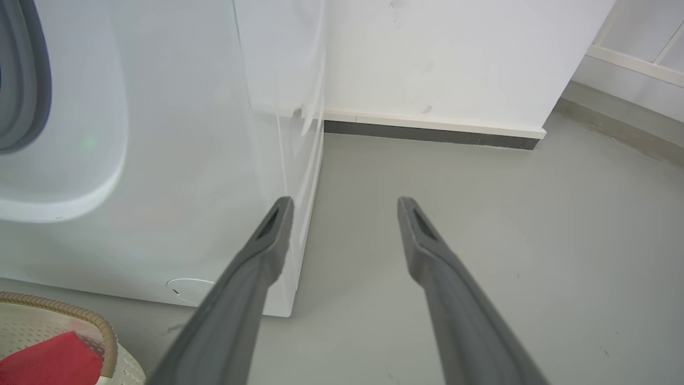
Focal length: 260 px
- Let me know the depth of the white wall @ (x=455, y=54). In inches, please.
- The depth is 26.8 inches.
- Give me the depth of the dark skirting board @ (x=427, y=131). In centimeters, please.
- Depth: 83.4 centimeters.
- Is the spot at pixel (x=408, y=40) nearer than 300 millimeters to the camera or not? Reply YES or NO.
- NO
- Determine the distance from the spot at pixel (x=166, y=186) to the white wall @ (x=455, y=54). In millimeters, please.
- About 731 millimeters, straight-line.
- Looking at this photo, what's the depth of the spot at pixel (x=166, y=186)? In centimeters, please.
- Depth: 21.8 centimeters.
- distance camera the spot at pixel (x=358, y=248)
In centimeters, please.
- Looks like 55.7 centimeters.
